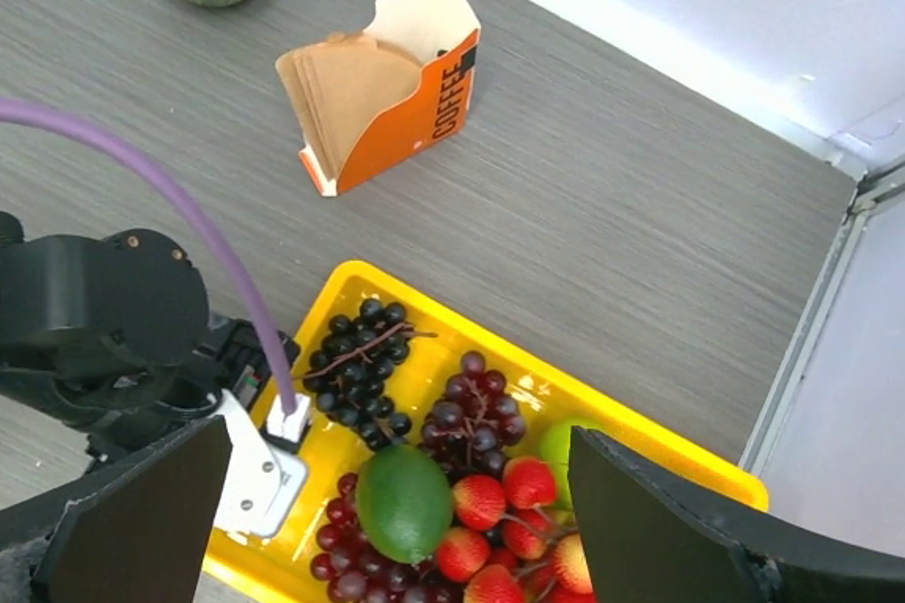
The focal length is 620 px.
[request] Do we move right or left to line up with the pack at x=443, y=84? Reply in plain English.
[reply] Right, no doubt.
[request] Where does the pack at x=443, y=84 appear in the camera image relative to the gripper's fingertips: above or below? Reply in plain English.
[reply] The pack at x=443, y=84 appears above the gripper's fingertips in the camera image.
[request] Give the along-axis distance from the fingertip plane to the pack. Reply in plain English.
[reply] Close to 374 mm.
